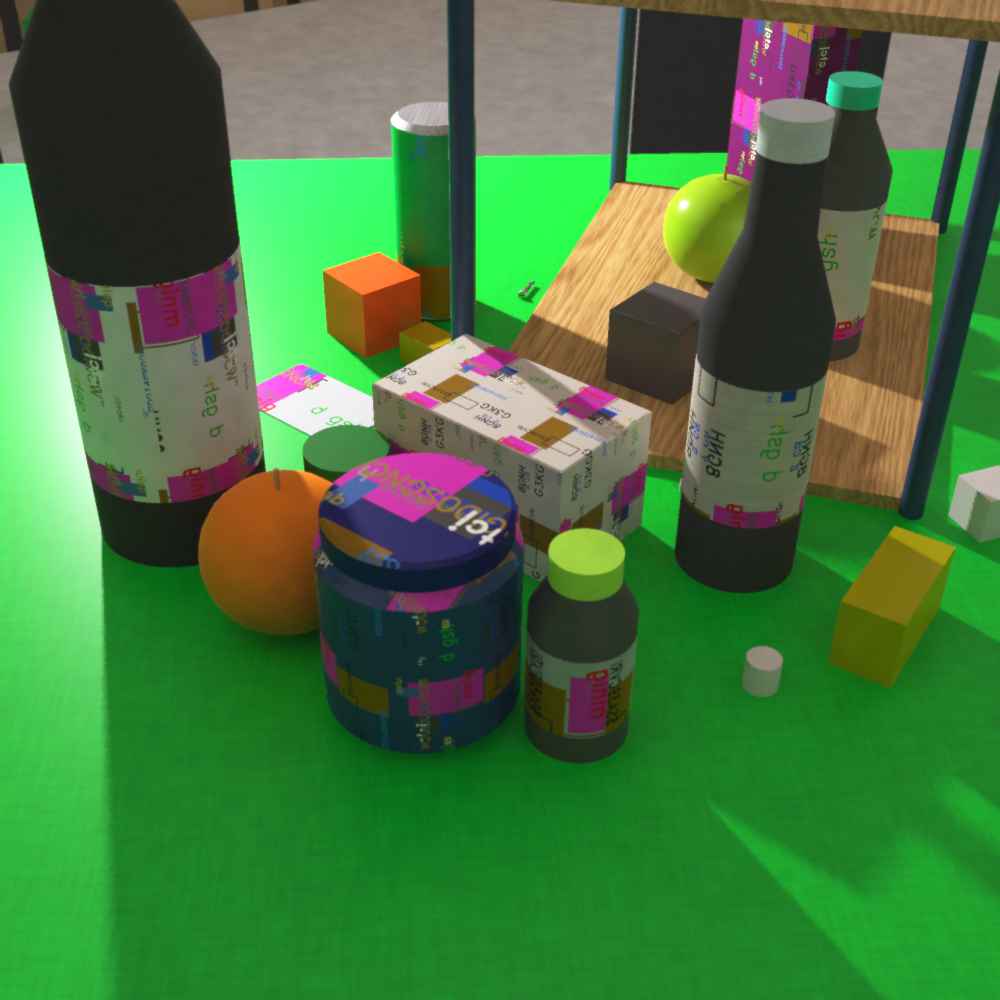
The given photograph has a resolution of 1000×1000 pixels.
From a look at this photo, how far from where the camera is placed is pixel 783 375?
571mm

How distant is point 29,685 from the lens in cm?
58.4

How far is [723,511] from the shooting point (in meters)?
0.618

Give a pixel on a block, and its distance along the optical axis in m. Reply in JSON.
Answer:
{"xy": [654, 342], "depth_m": 0.758}

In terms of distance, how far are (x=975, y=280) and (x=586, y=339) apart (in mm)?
280

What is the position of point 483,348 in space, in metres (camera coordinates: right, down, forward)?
(-0.009, -0.081, 0.697)

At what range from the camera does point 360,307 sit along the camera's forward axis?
2.669ft

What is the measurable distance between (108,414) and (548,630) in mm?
239

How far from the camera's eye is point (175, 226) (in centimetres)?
55.7

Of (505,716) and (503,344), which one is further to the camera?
(503,344)

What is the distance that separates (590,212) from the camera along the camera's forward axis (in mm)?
1027

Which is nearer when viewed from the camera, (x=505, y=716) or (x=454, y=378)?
(x=505, y=716)

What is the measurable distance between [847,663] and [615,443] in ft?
0.490

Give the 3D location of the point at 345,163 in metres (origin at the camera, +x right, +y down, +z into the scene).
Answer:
(-0.131, -0.286, 1.107)

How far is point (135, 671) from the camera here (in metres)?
0.592

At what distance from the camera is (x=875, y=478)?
711 millimetres

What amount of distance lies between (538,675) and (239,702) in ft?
0.459

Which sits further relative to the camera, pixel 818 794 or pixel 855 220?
pixel 855 220
